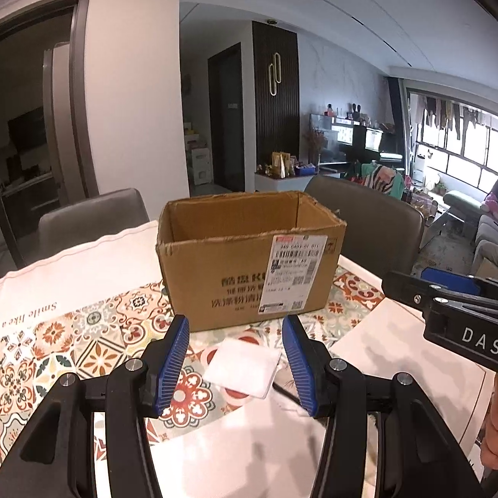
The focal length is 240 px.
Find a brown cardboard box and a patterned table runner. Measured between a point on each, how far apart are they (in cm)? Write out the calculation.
Brown cardboard box: at (213, 246), depth ≈ 25.0 cm
Patterned table runner: at (45, 351), depth ≈ 27.3 cm
Gap in the image plane ≈ 33.4 cm
Depth gap = 27.3 - 25.0 = 2.3 cm
Total distance = √(gap in the image plane² + depth gap²) = √(33.4² + 2.3²) = 33.5 cm
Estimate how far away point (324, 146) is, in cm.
275.7
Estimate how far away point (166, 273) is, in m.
0.259
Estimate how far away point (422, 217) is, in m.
0.383
